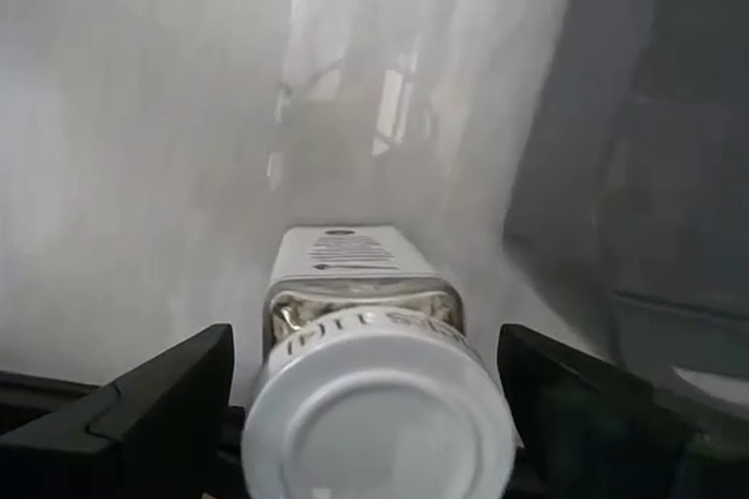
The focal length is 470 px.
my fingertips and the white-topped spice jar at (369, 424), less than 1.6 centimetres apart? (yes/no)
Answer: no
